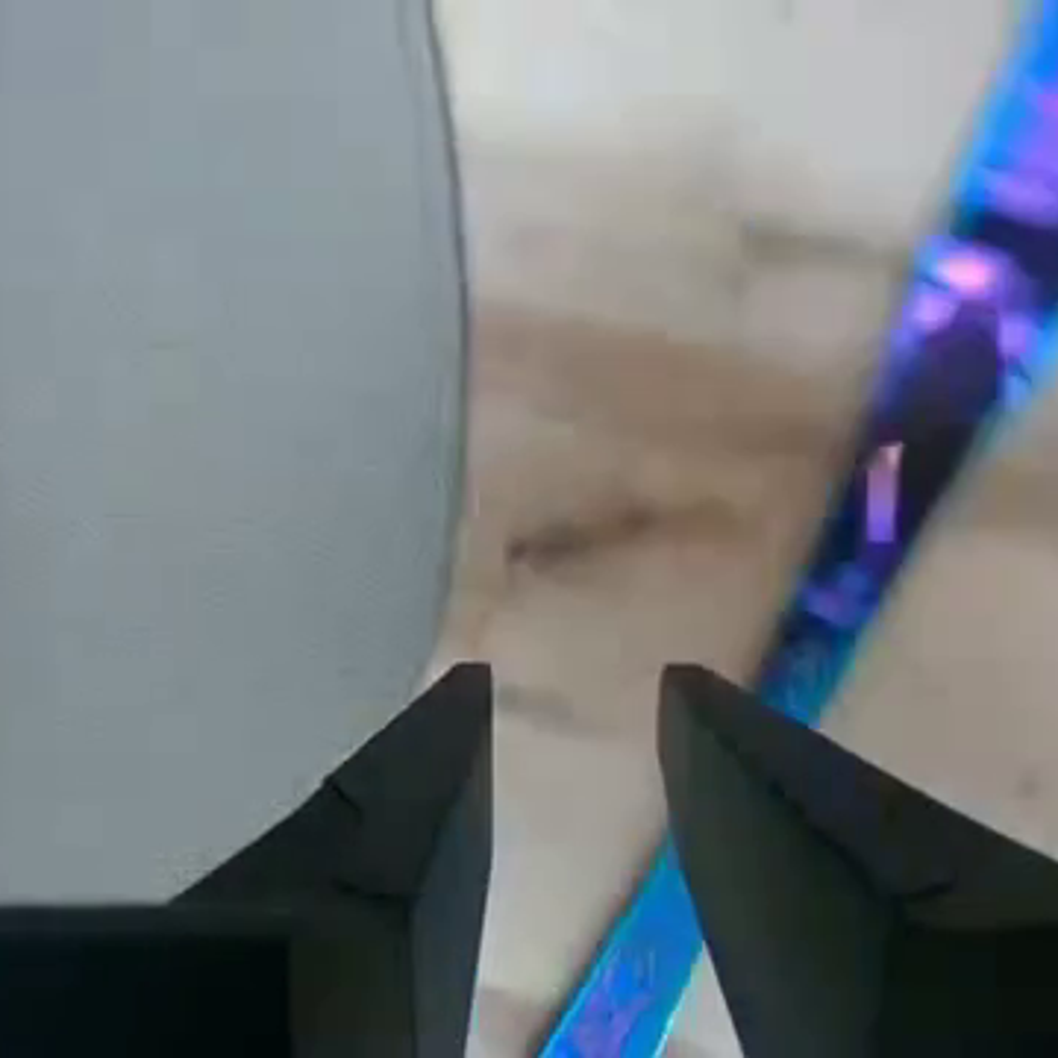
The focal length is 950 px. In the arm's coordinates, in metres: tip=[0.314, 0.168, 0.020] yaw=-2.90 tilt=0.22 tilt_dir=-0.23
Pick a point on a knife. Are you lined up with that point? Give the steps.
Knife: pixel (947, 386)
Spot straight below the gripper: (596, 623)
Error right in the image ≈ 0.043 m
Error up in the image ≈ 0.033 m
Image right, in the arm's axes = (cos(yaw), sin(yaw)) = (cos(-2.90), sin(-2.90)) = (-0.971, -0.239)
Image up, in the arm's axes = (-sin(yaw), cos(yaw)) = (0.239, -0.971)
Move = error right · image right + error up · image up = 0.043 · (-0.971, -0.239) + 0.033 · (0.239, -0.971) = (-0.034, -0.042) m
Target = tip + move = (0.314, 0.168) + (-0.034, -0.042) = (0.280, 0.126) m
Length of the move = √((-0.034)² + (-0.042)²) = 0.054 m
Lined up (within 0.02 m)? 0.054 ≥ 0.02, so no
